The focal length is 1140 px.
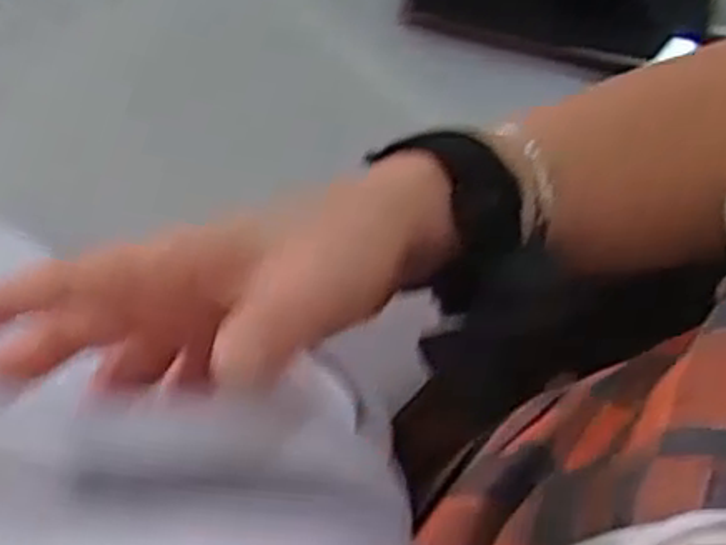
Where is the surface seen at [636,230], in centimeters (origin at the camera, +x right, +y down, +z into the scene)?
(10.7, -1.6, 45.6)

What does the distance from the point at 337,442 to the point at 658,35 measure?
1.123 ft

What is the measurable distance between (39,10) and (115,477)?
0.38m

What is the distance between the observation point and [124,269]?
347 mm

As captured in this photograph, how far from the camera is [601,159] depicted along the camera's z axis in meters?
0.44

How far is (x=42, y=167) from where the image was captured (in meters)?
0.61

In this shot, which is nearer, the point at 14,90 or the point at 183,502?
the point at 183,502

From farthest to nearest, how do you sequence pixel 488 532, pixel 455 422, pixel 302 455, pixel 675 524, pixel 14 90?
pixel 14 90
pixel 455 422
pixel 488 532
pixel 302 455
pixel 675 524

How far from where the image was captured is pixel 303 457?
0.35 meters

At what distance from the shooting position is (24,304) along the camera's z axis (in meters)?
0.35

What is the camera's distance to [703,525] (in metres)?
0.30

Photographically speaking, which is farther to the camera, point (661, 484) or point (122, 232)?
point (122, 232)

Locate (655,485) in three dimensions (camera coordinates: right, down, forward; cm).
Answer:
(8.3, 6.1, 33.1)

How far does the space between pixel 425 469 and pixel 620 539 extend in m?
0.22

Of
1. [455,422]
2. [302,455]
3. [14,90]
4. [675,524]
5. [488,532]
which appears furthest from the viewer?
[14,90]

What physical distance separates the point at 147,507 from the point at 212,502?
19mm

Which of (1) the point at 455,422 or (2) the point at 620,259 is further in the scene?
(1) the point at 455,422

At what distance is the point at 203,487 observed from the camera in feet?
1.09

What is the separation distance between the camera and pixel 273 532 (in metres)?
0.33

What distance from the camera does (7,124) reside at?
600mm

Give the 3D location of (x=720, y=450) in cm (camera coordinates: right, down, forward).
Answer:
(9.7, 4.8, 31.7)

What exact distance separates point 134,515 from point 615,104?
0.24 m
